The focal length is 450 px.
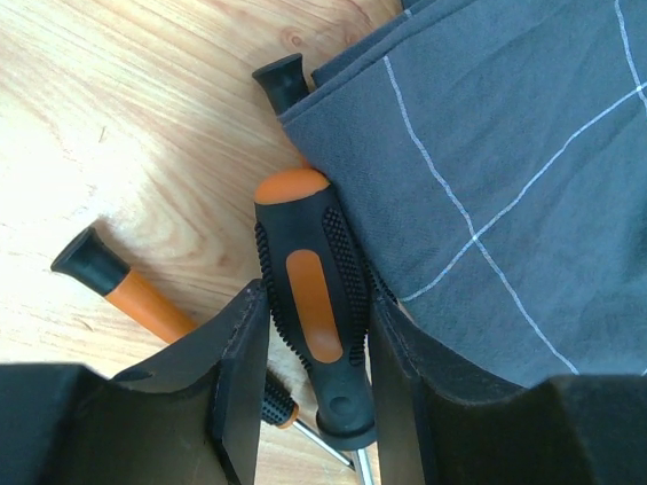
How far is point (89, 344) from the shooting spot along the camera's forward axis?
0.141m

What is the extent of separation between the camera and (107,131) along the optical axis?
0.128 m

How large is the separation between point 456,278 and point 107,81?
0.121 m

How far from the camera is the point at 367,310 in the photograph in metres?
0.138

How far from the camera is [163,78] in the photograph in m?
0.130

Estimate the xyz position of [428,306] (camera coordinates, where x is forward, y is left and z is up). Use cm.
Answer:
(14.6, -3.4, -2.1)

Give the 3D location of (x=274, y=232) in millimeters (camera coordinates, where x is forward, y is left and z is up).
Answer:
(128, 14, 3)

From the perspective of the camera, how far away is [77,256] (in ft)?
0.396

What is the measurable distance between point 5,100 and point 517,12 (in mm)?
148

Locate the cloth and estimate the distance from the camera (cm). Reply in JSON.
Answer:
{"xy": [407, 157], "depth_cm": 13.5}

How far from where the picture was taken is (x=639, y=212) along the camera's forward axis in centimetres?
17.5

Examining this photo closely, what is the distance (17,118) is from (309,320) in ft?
0.327

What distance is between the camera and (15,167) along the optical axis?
12.4 centimetres

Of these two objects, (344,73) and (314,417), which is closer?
(344,73)

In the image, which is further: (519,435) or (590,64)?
(590,64)

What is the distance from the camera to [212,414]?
0.071 metres

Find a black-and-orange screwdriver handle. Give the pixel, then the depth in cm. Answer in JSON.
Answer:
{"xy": [309, 289], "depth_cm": 13.1}

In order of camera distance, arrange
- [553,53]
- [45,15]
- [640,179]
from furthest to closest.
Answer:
1. [640,179]
2. [553,53]
3. [45,15]

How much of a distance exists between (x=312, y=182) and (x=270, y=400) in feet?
0.249
